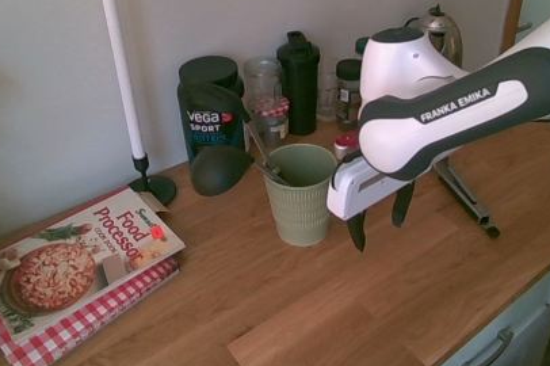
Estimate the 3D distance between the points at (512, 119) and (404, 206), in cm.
39.4
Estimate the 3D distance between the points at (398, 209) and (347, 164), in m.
0.187
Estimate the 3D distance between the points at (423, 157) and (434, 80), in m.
0.117
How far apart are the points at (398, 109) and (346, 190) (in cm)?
19.4
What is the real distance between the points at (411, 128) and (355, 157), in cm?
17.9
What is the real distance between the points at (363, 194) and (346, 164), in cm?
6.2
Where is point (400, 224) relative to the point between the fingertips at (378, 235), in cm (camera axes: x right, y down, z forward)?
3.7, -1.5, 1.2
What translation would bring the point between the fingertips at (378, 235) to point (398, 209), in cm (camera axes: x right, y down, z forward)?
3.3, -4.1, 0.3
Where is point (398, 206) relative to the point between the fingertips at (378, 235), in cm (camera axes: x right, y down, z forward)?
3.3, -4.6, 0.0
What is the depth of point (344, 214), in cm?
74.8
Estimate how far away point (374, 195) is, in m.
0.775
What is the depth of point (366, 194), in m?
0.761
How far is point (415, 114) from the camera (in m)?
0.558
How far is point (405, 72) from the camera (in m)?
0.670
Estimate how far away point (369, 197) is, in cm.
76.8
